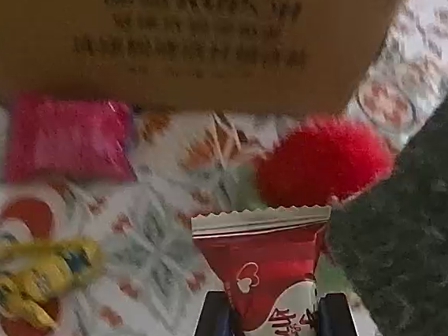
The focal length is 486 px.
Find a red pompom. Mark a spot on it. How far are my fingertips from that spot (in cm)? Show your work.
Where the fingertips would meet: at (273, 312), depth ~ 13.1 cm
Red pompom: at (324, 158), depth ~ 23.0 cm
Forward = object depth - fingertip depth = 23.0 - 13.1 = 9.9 cm
Right of the fingertips ~ 2.4 cm
Down from the fingertips ~ -4.8 cm
Total distance = sqrt(forward**2 + right**2 + down**2) = sqrt(9.9**2 + 2.4**2 + (-4.8)**2) = 11.3 cm
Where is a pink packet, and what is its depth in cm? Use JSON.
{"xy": [67, 139], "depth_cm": 24.3}
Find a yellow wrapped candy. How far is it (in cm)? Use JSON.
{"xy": [37, 275], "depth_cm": 19.8}
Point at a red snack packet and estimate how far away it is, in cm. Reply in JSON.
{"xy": [271, 320], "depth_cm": 11.1}
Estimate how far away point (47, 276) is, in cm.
20.1
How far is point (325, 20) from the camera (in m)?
0.254
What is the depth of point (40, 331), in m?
0.206
